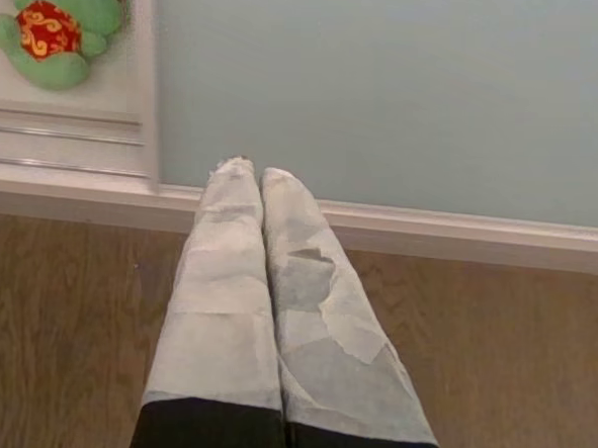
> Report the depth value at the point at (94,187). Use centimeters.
The point at (94,187) is at a depth of 68.7 centimeters.
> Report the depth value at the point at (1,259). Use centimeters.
From the viewpoint of this photo, the point at (1,259) is 69.6 centimeters away.
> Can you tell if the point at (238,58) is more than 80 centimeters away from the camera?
No.
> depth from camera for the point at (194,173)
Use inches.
Relative to the camera, the point at (194,173) sits at a depth of 25.6 inches.
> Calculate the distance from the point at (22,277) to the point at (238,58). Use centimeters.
The distance separating the point at (22,277) and the point at (238,58) is roughly 37.2 centimeters.
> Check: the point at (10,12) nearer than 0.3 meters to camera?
No.
